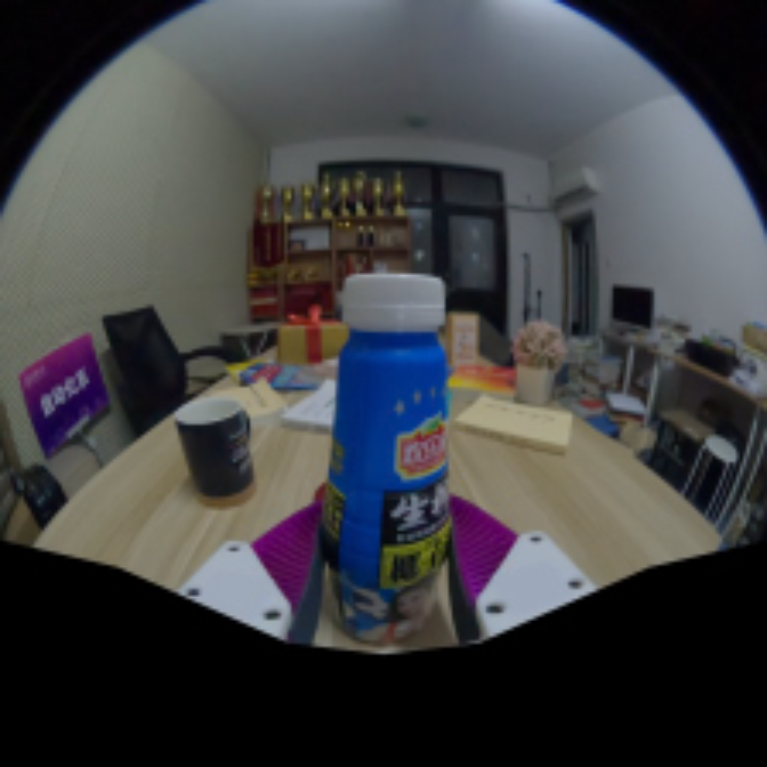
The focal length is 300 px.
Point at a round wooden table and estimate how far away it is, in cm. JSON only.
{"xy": [207, 515], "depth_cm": 24.8}
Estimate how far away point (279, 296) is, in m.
3.086
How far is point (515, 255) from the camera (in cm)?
329.0
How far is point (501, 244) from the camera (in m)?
3.290
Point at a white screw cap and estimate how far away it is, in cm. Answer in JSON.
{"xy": [392, 303], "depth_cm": 8.9}
